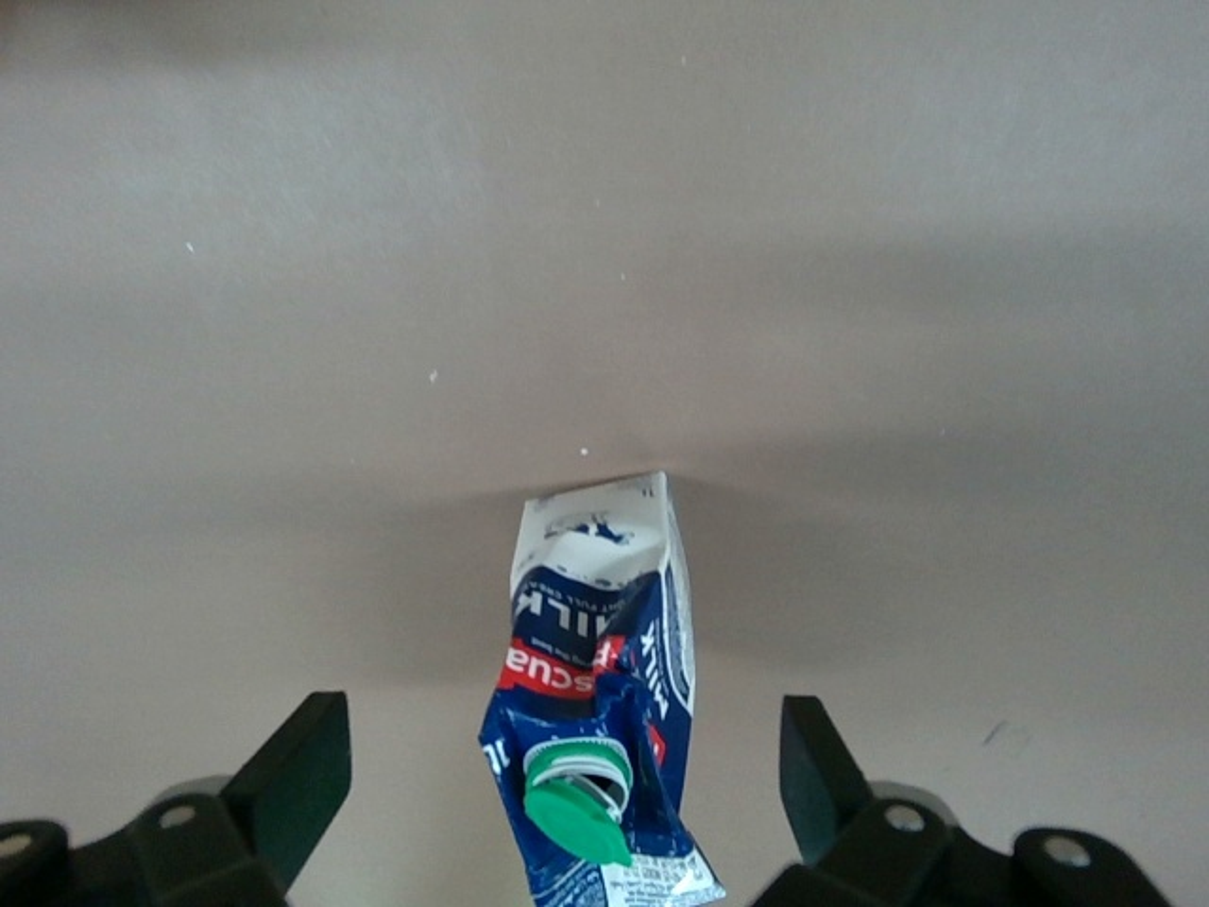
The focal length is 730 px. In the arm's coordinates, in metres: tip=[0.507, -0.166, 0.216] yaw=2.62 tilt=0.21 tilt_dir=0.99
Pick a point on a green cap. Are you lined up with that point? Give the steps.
Green cap: pixel (577, 813)
Going straight down, the gripper lands at: (595, 452)
Gap right in the picture ~ 0.000 m
Gap up in the picture ~ -0.039 m
Picture right, in the arm's axes = (cos(yaw), sin(yaw)) = (cos(2.62), sin(2.62)) = (-0.867, 0.498)
Picture up, in the arm's axes = (-sin(yaw), cos(yaw)) = (-0.498, -0.867)
Move = gap right * picture right + gap up * picture up = 0.000 * (-0.867, 0.498) + (-0.039) * (-0.498, -0.867) = (0.019, 0.034) m
Goal = tip + move = (0.507, -0.166) + (0.019, 0.034) = (0.526, -0.132) m
Length of the move = sqrt(0.019**2 + 0.034**2) = 0.039 m
Lined up (within 0.02 m)? 0.039 >= 0.02, so no
